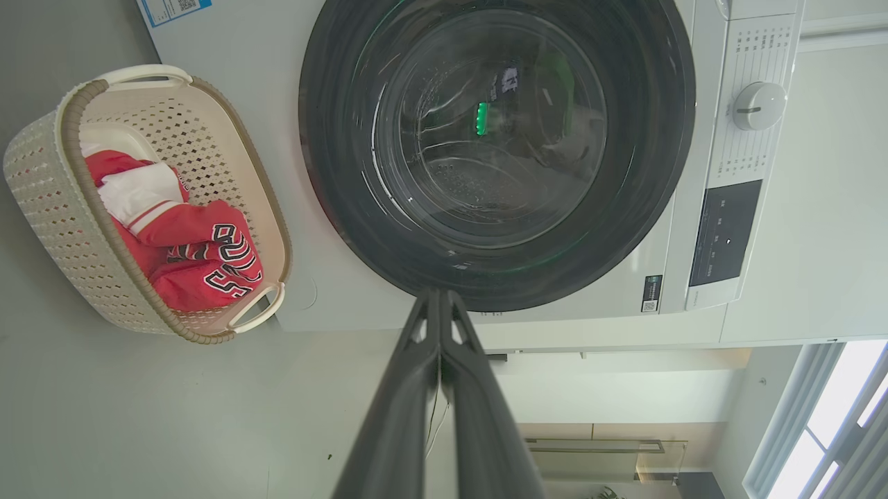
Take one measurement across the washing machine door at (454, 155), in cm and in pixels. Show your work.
True size ~ 45.1 cm
Edges: (304, 155), (685, 155)
Apparent size = 685 - 304 = 381 px
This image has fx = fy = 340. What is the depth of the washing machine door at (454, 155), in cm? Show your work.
Distance from the camera = focal length * true size / apparent size = 340 * 45.1 / 381 = 40.2 cm
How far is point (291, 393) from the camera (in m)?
0.63
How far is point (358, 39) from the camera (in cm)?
35.3
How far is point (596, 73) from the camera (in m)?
0.37
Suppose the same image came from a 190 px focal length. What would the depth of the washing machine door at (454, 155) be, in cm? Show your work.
Distance from the camera = focal length * true size / apparent size = 190 * 45.1 / 381 = 22.5 cm
